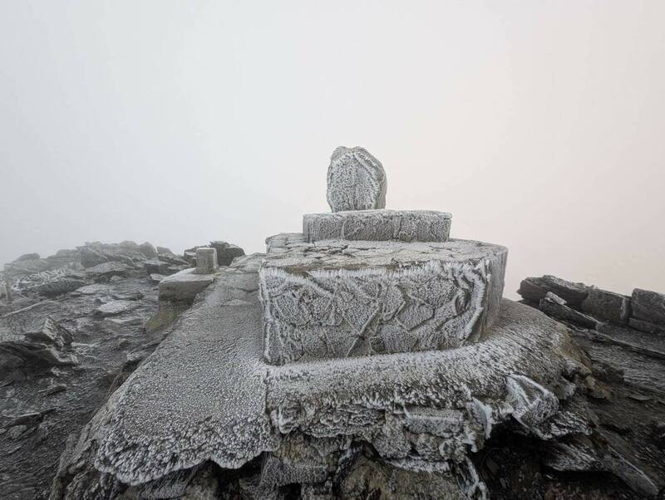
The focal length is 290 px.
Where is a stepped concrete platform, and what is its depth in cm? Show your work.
Location: (327, 395)
Endpoints: (99, 412), (581, 375)
Apparent size = √((581 - 99)² + (412 - 375)²) = 483 px
Real size ≈ 156.7 cm
Distance from the camera = focal length · real size / apparent size = 290 · 156.7 / 483 = 94.1 cm
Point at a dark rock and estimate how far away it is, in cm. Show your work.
Location: (554, 286)
Endpoints: (519, 286), (588, 293)
Apparent size = √((588 - 519)² + (293 - 286)²) = 69 px
Real size ≈ 51.0 cm
Distance from the camera = focal length · real size / apparent size = 290 · 51.0 / 69 = 214.3 cm
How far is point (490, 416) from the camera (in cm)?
86.4
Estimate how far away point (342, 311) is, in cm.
104.3
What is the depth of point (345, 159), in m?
1.843
